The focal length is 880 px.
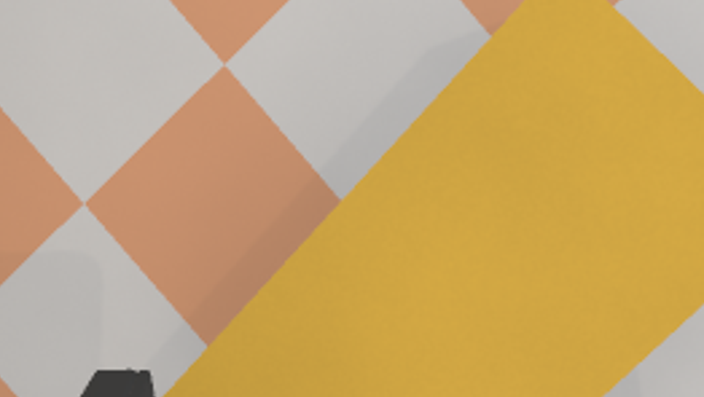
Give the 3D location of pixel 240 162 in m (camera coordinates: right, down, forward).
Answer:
(-0.020, -0.006, 0.163)

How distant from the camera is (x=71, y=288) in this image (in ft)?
0.562

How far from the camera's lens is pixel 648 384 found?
0.150 m

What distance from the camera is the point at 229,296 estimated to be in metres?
0.165

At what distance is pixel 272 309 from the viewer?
0.128 meters

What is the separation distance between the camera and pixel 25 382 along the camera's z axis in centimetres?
17.5

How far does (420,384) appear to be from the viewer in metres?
0.124

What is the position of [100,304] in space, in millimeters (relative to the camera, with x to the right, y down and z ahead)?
(-49, 21, 170)

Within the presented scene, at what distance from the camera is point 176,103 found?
0.165 m

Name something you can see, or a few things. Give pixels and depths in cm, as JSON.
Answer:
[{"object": "block", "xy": [466, 304], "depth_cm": 12.2}]

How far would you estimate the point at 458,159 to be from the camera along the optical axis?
12.1 centimetres
